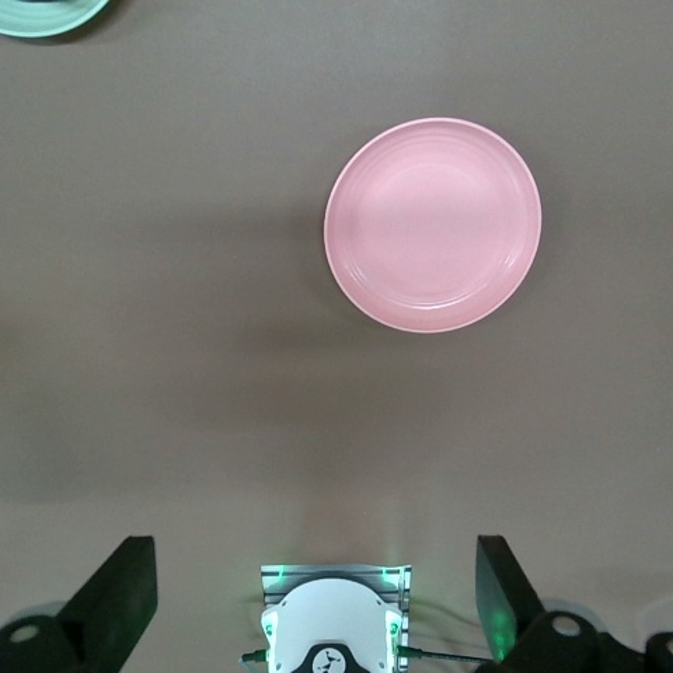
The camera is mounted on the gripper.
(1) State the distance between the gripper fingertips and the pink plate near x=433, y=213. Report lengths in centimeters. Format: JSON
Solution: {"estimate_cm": 40.0}
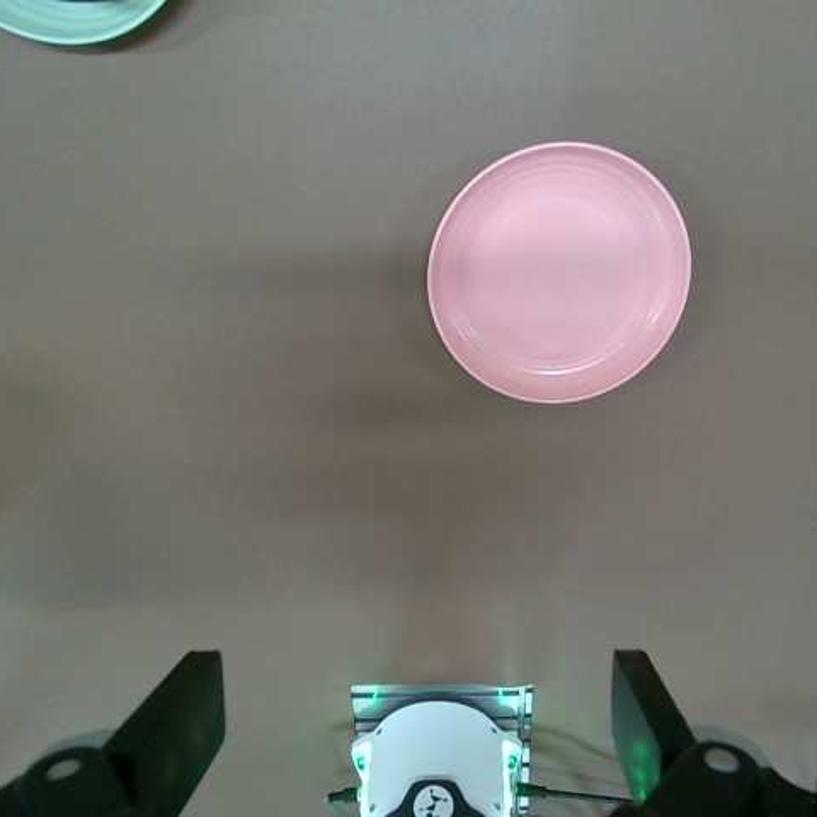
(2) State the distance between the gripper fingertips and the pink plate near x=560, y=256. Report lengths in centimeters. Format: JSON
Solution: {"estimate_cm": 40.2}
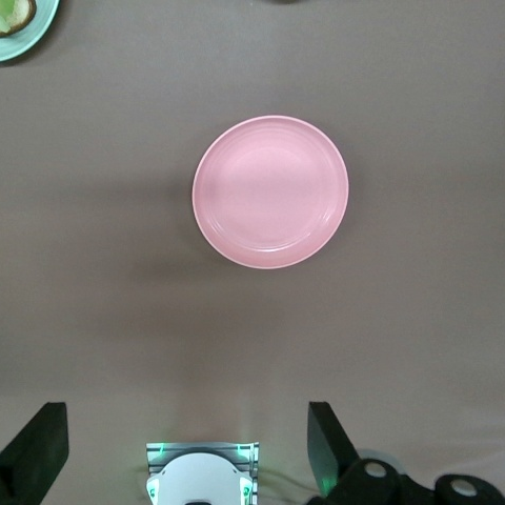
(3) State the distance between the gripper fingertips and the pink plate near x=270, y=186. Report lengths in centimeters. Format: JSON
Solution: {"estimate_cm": 40.9}
